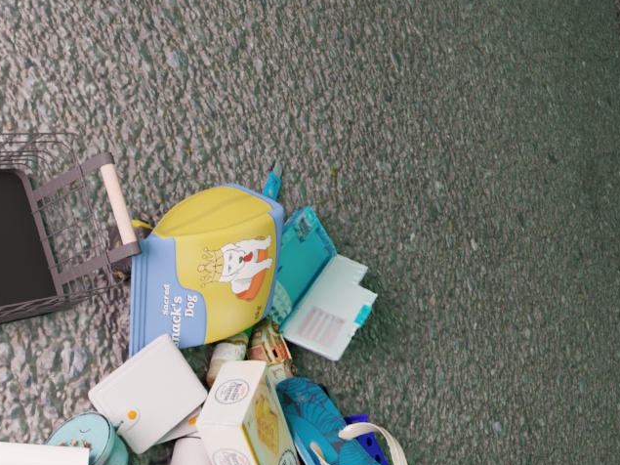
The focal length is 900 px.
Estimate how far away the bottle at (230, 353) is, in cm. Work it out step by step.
Opposite edges: (248, 329), (208, 387)
Actual span ≈ 8.9 cm
Span in pixels = √((248 − 208)² + (387 − 329)²) = 70 px
Depth = focal length × actual span ÷ span in pixels = 900 × 8.9 ÷ 70 = 114.4 cm
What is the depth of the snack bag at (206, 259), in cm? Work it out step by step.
Opposite edges: (207, 189), (206, 344)
Actual span ≈ 18.0 cm
Span in pixels = √((207 − 206)² + (344 − 189)²) = 155 px
Depth = focal length × actual span ÷ span in pixels = 900 × 18.0 ÷ 155 = 104.5 cm
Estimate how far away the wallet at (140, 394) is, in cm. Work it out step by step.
Opposite edges: (98, 412), (179, 349)
Actual span ≈ 11.5 cm
Span in pixels = √((179 − 98)² + (412 − 349)²) = 103 px
Depth = focal length × actual span ÷ span in pixels = 900 × 11.5 ÷ 103 = 100.5 cm
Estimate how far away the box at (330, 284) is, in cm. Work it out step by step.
Opposite edges: (284, 226), (368, 317)
Actual span ≈ 17.7 cm
Span in pixels = √((368 − 284)² + (317 − 226)²) = 124 px
Depth = focal length × actual span ÷ span in pixels = 900 × 17.7 ÷ 124 = 128.5 cm
